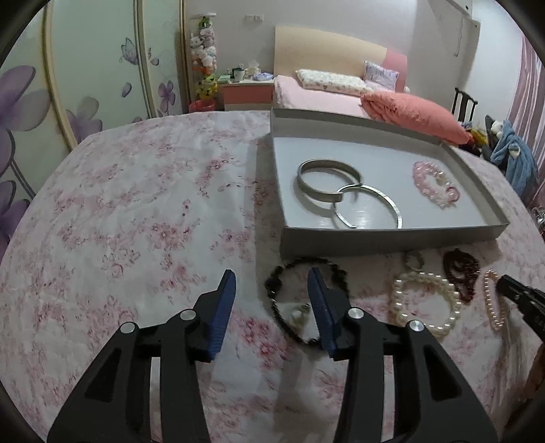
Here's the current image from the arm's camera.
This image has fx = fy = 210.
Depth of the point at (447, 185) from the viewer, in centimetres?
22.3 centimetres, roughly.

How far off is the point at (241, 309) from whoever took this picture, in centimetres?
12.5 centimetres, roughly.

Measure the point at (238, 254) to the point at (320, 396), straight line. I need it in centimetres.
Around 11.3 centimetres, point to point.

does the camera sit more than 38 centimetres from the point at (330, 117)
No.

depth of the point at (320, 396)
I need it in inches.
Depth: 3.5 inches.

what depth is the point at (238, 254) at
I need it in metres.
Maybe 0.151 metres.

